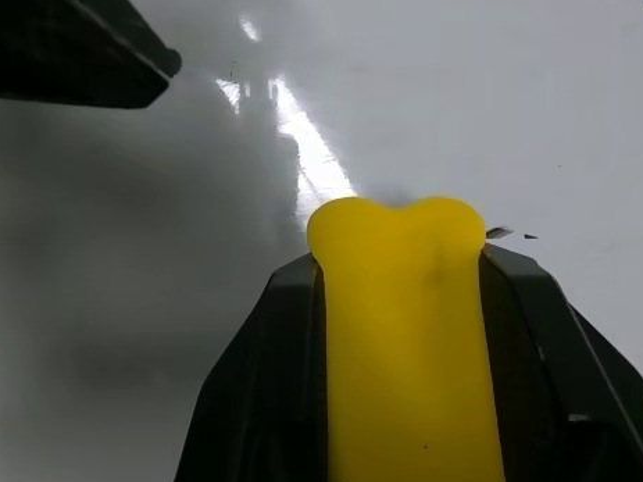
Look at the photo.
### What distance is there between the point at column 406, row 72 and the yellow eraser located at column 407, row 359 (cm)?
The vector from the point at column 406, row 72 to the yellow eraser located at column 407, row 359 has a length of 7.1 cm.

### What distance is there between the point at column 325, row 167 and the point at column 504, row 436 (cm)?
The vector from the point at column 325, row 167 to the point at column 504, row 436 has a length of 6.8 cm.

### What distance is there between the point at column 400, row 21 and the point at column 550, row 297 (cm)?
The vector from the point at column 400, row 21 to the point at column 550, row 297 has a length of 8.1 cm.

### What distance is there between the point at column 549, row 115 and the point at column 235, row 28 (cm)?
The vector from the point at column 549, row 115 to the point at column 235, row 28 has a length of 7.6 cm.

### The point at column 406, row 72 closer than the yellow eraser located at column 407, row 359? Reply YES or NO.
NO

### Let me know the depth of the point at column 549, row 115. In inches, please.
The range from the camera to the point at column 549, row 115 is 4.9 in.

